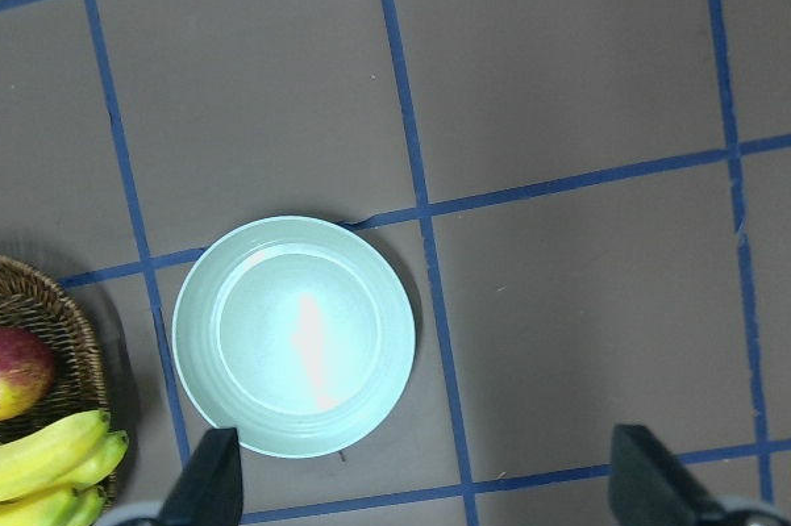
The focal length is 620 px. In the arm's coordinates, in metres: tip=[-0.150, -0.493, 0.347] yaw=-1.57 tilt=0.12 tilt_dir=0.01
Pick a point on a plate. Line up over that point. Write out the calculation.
Plate: pixel (292, 330)
Going straight down, the gripper lands at: (406, 302)
Error right in the picture: about -0.095 m
Error up in the picture: about -0.024 m
Picture right, in the arm's axes = (cos(yaw), sin(yaw)) = (cos(-1.57), sin(-1.57)) = (0.001, -1.000)
Picture up, in the arm's axes = (-sin(yaw), cos(yaw)) = (1.000, 0.001)
Move = error right * picture right + error up * picture up = -0.095 * (0.001, -1.000) + (-0.024) * (1.000, 0.001) = (-0.024, 0.095) m
New position = tip + move = (-0.150, -0.493) + (-0.024, 0.095) = (-0.174, -0.398) m
Distance to move = sqrt((-0.024)^2 + 0.095^2) = 0.098 m
Already lined up (within 0.02 m)? 0.098 >= 0.02, so no
